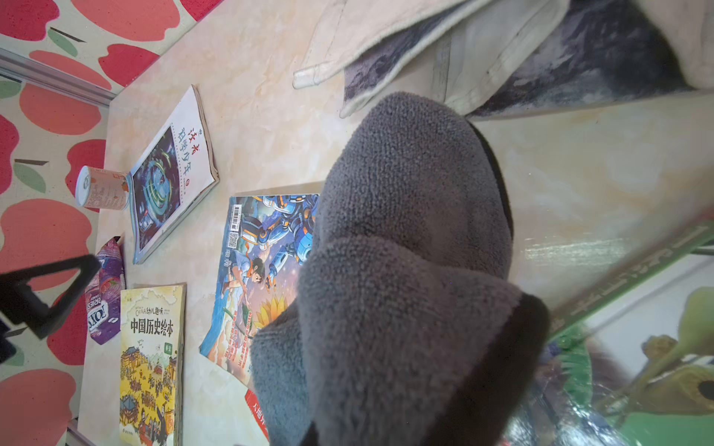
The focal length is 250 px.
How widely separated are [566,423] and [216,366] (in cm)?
35.8

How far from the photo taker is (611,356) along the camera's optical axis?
13.0cm

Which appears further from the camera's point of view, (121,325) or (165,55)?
(165,55)

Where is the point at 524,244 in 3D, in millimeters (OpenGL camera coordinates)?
(117, -17, -174)

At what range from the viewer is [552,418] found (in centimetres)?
13.8

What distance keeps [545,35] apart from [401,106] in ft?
0.260

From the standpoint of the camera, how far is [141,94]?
548 millimetres

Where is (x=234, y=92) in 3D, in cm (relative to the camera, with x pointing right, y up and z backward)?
(-17.9, 17.3, -36.7)

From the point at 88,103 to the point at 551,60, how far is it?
0.972m

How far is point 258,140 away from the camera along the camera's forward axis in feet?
1.076

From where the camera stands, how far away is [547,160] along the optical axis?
172mm

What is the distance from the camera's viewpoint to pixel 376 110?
0.100 m

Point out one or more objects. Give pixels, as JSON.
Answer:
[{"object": "cloth", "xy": [405, 270]}]

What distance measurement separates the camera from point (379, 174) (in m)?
0.088

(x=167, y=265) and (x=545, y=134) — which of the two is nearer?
(x=545, y=134)

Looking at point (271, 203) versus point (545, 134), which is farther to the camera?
point (271, 203)

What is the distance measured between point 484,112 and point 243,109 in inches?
12.21

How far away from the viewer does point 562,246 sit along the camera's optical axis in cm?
16.3
